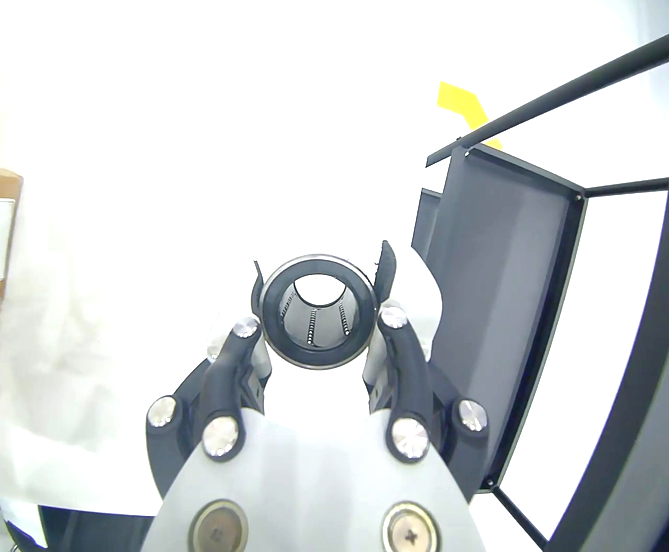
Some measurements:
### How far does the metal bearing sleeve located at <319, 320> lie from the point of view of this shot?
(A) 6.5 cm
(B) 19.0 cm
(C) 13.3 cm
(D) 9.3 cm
C

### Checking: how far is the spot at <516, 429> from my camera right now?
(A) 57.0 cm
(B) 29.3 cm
A

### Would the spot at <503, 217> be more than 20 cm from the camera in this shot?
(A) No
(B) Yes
B

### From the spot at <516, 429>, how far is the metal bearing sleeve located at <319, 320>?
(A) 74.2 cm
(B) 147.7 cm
A

